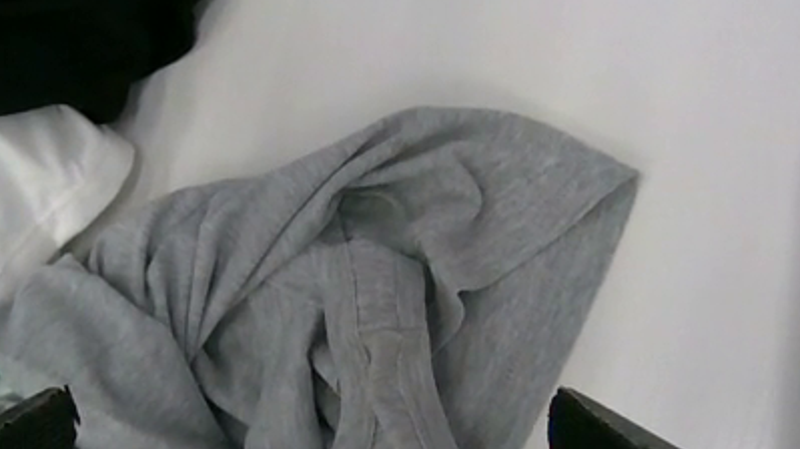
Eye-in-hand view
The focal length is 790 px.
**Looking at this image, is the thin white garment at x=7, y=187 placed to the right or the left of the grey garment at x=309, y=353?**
Left.

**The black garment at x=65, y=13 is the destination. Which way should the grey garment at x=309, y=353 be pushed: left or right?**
Left.

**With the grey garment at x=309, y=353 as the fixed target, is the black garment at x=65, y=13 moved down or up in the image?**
Down.

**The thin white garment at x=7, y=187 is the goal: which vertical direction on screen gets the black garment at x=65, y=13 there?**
Down.

